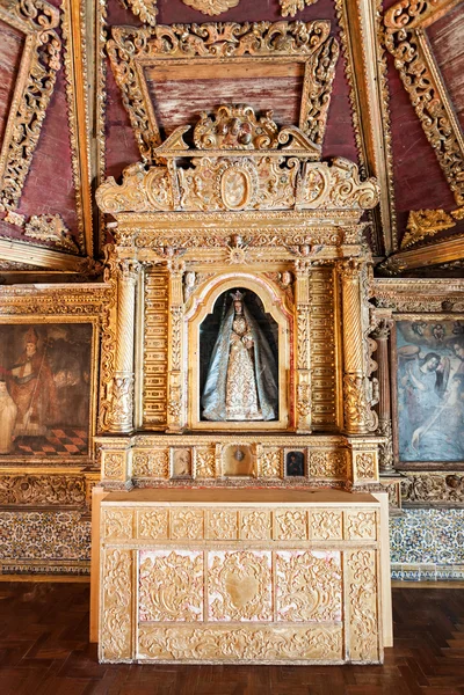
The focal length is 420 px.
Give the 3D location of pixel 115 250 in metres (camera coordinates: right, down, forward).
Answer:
(-1.34, -1.11, 4.79)

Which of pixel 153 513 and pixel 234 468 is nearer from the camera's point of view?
pixel 153 513

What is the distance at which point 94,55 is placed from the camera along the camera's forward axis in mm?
4215

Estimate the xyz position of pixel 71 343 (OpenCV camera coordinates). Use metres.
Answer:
(-2.15, -0.05, 5.58)

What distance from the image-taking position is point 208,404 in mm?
4785

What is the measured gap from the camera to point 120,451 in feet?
14.3

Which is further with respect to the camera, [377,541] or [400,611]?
[400,611]

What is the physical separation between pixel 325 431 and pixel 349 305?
144 centimetres

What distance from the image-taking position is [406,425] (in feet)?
17.8

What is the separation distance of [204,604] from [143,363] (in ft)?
8.28

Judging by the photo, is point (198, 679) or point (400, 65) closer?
point (198, 679)

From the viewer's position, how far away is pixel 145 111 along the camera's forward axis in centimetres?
450

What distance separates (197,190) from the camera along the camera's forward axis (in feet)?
15.2

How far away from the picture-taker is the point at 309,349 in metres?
4.68

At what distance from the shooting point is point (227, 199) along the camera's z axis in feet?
15.1

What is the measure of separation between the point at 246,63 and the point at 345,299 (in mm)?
2609

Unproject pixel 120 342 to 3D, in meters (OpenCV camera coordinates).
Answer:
(-1.23, -0.06, 4.58)

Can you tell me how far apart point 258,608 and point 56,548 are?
299 cm

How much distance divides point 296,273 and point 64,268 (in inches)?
117

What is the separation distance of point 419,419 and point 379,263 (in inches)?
83.1

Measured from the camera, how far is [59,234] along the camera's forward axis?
519 cm
